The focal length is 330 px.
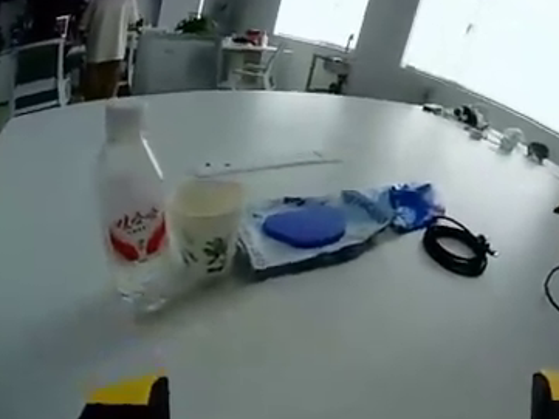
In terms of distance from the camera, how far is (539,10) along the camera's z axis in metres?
1.520

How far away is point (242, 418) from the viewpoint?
0.650ft

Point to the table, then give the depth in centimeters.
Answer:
[356, 395], 22.2 centimeters

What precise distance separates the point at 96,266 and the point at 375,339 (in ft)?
0.961

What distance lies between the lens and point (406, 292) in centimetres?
33.3

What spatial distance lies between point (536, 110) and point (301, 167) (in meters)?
2.265

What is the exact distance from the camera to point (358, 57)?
3.055 metres

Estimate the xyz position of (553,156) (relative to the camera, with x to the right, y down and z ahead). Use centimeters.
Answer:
(189.7, -43.2, 168.8)

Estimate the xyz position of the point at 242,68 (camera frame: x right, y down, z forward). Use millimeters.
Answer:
(-460, -1525, 3326)

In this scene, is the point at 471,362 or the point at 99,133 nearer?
the point at 471,362

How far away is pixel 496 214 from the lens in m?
0.560

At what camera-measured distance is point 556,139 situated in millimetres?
1647

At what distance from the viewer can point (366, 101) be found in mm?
1327

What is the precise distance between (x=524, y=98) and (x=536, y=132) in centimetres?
29.0

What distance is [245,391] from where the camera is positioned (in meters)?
0.218

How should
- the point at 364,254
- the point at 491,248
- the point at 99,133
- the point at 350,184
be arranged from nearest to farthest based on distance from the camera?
the point at 364,254
the point at 491,248
the point at 350,184
the point at 99,133

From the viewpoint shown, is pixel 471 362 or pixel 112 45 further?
pixel 112 45

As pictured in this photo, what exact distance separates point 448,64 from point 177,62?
2.161m
